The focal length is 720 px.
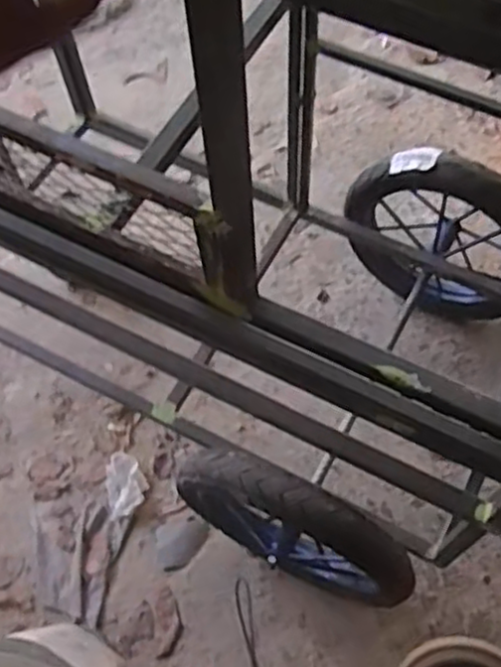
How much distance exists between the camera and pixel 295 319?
801 millimetres

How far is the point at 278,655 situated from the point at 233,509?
0.318m

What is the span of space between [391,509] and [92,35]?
1.806 metres

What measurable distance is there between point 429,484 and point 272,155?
4.549ft

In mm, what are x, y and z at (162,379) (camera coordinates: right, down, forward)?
(-218, 116, 1798)

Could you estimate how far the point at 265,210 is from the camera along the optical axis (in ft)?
6.505

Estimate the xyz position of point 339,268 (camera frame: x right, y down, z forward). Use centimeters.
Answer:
(23.8, -17.3, 193.0)

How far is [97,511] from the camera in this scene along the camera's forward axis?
162.2 cm

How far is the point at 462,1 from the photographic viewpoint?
0.339 metres

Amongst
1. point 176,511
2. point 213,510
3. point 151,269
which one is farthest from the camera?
point 176,511

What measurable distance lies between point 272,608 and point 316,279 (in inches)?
33.74

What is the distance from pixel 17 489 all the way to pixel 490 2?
1575mm

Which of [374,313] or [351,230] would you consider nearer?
[351,230]

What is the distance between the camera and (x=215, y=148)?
23.23 inches

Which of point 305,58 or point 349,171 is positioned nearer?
point 305,58

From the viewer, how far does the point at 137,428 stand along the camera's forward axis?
1710mm

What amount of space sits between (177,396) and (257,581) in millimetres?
443

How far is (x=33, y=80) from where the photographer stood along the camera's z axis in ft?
7.583

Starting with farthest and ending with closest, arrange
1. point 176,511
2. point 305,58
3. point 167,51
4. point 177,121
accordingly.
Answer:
point 167,51, point 176,511, point 305,58, point 177,121

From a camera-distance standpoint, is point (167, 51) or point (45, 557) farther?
point (167, 51)

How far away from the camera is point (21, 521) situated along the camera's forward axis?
64.05 inches

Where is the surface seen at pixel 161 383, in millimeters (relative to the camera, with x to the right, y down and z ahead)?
(-221, 126, 1799)

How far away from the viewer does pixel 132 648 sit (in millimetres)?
1462
